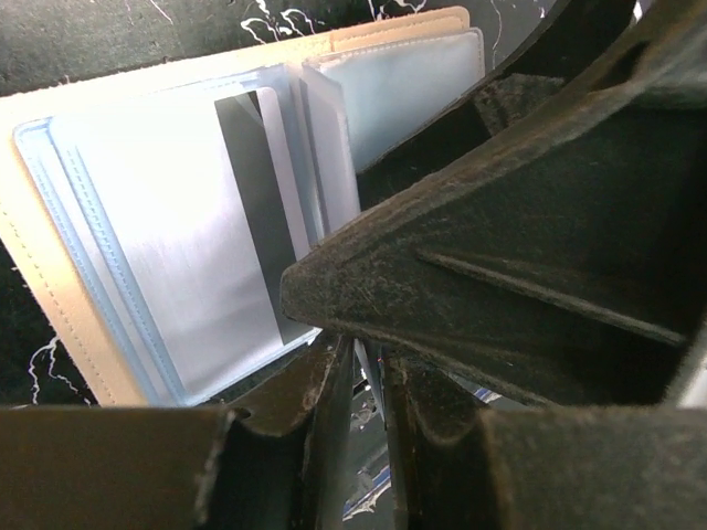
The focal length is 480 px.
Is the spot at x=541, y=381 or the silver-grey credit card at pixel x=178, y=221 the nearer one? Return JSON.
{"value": "spot at x=541, y=381"}
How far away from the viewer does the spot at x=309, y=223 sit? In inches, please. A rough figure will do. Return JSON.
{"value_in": 6}
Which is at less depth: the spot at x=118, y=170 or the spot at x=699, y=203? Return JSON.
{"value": "spot at x=699, y=203"}
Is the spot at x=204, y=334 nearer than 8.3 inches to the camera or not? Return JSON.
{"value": true}
